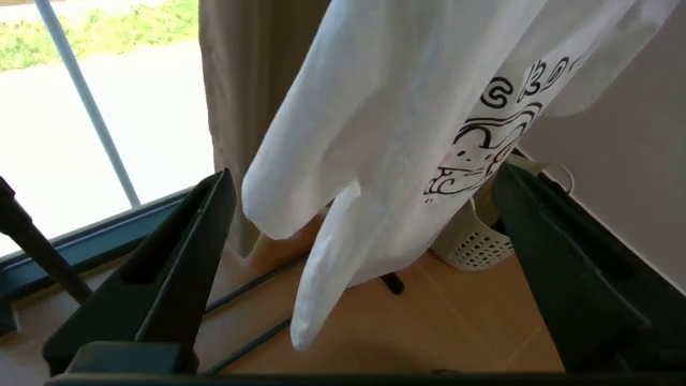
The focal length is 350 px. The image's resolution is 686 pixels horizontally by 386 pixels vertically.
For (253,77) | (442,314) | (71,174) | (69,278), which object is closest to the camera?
(69,278)

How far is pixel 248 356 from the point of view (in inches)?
39.60

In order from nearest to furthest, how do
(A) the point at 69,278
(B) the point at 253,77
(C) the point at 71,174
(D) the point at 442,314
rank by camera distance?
(A) the point at 69,278
(B) the point at 253,77
(C) the point at 71,174
(D) the point at 442,314

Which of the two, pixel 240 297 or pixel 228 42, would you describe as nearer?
pixel 228 42

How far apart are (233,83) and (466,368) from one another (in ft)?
3.485

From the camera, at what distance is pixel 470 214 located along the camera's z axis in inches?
42.40

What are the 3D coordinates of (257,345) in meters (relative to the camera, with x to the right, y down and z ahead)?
(-0.235, 0.452, 1.024)

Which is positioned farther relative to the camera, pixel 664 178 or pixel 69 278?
pixel 664 178

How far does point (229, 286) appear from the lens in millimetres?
1117

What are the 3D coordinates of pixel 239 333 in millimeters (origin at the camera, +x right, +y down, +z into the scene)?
(-292, 421, 1035)

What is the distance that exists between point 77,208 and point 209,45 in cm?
80.6

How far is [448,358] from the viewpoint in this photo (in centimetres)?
112.0

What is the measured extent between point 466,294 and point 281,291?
676 millimetres

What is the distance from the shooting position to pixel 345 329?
3.650 feet

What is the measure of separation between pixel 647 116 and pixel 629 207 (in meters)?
0.374

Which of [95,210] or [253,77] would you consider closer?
[253,77]

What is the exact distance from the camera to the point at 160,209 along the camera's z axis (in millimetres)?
1198

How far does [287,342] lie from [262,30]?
861 mm

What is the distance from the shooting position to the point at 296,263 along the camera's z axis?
1.206 m

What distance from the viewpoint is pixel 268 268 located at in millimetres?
1180

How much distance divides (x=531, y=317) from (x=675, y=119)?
2.810 ft

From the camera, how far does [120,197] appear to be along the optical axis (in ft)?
3.720

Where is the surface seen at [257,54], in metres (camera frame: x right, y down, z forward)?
(-0.144, -0.251, 0.629)
